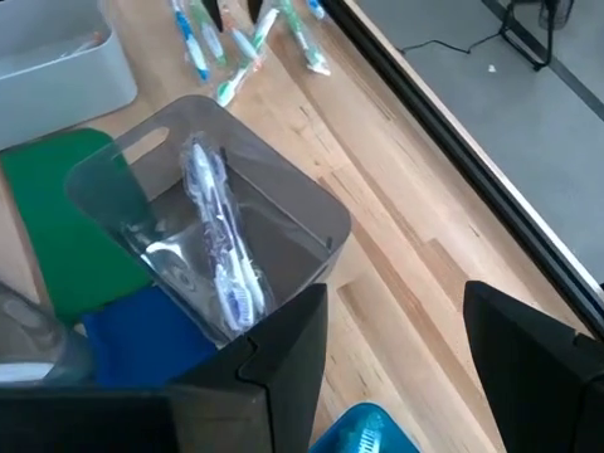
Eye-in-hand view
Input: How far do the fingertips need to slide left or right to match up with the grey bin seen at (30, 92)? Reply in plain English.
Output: Roughly 0.318 metres left for the grey bin seen at (30, 92).
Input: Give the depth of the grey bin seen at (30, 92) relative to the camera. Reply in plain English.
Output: 0.372 metres or so.
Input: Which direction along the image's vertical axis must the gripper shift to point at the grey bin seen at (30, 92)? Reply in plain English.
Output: Up, toward the grey bin seen at (30, 92).
